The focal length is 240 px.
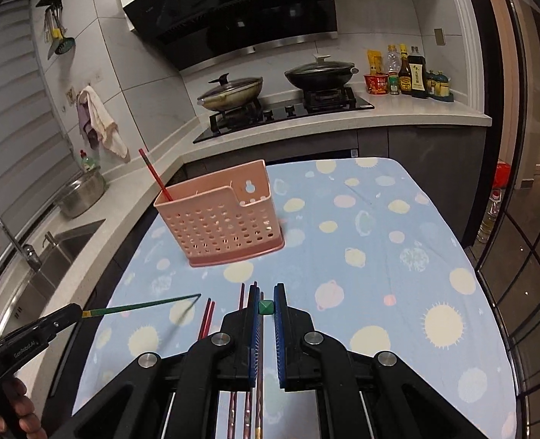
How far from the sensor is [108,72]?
0.64 metres

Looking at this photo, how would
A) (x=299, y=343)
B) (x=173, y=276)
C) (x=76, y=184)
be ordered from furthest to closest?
(x=76, y=184) → (x=173, y=276) → (x=299, y=343)

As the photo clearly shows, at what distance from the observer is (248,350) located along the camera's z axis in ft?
0.24

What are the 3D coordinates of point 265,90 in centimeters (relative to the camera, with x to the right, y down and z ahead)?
(-2.1, -74.0, 121.9)

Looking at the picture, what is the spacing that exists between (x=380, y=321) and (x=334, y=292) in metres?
0.08

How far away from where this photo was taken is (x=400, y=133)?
29.02 inches

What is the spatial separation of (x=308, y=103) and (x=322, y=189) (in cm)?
62.9

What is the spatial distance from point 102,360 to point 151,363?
39.7 cm

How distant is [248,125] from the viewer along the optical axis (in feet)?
2.99

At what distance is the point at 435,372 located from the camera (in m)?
0.18

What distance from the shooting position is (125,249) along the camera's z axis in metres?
0.56

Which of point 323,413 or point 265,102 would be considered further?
point 265,102

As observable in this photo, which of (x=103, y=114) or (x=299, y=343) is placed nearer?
(x=299, y=343)

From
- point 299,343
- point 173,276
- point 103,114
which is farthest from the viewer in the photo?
point 103,114

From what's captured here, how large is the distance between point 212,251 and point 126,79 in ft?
2.87

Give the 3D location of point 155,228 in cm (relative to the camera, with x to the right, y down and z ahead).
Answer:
(-30.4, 2.1, 57.7)

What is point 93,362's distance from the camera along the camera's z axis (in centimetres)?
28.1

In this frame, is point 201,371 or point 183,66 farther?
point 183,66

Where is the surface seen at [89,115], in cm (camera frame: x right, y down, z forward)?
(-76.1, -45.9, 71.5)

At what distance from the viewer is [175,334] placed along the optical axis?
315mm

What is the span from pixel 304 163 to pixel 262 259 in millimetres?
309

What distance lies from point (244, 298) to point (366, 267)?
19.3 cm

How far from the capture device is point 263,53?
3.541 feet
